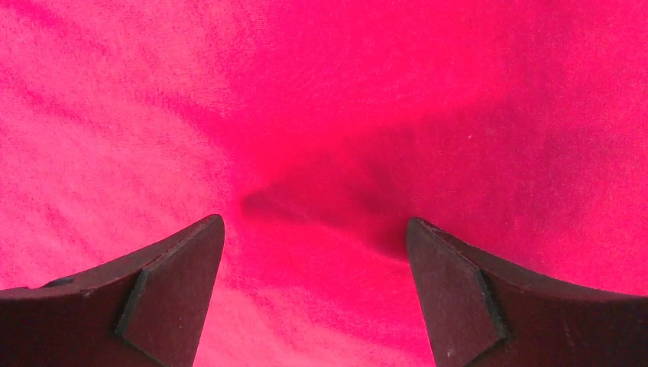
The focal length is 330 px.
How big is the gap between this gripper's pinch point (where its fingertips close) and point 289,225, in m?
0.014

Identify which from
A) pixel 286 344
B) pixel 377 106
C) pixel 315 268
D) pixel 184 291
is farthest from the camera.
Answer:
pixel 286 344

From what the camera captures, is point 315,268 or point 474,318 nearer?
point 474,318

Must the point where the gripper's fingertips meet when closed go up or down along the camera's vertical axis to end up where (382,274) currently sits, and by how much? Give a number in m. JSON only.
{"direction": "down", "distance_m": 0.025}

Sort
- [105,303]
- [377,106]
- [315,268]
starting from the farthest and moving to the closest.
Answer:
[315,268] > [377,106] > [105,303]

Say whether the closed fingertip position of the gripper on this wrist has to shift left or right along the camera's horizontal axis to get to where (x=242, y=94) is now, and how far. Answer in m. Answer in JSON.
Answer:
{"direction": "left", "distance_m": 0.030}

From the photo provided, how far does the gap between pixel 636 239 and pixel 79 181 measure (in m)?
0.257

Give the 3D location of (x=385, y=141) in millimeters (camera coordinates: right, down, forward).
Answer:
(26, -17, 135)

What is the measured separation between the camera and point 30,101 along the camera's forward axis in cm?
15.8

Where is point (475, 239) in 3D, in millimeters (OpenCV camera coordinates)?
(67, 25, 143)

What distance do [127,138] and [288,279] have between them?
10.3 cm

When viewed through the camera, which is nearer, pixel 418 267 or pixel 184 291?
pixel 184 291

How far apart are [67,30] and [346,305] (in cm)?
17.9

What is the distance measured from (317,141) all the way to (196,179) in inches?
2.43

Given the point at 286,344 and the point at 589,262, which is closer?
the point at 589,262

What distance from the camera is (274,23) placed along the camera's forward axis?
4.98 inches

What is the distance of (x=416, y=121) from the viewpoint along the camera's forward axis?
13.0cm

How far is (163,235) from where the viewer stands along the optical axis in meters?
0.172

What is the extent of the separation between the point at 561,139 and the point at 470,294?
77mm

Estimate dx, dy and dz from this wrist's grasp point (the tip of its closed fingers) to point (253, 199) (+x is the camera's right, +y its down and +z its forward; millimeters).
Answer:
(-29, -10, 6)

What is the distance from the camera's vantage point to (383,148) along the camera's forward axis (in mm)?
136

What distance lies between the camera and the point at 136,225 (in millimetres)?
174

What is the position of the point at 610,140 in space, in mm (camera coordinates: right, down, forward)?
(107, -16, 121)

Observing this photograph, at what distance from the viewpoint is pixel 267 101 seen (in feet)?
0.451

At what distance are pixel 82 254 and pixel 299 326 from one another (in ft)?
0.427

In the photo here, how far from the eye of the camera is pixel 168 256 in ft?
0.311

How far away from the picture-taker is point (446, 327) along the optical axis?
0.344 feet
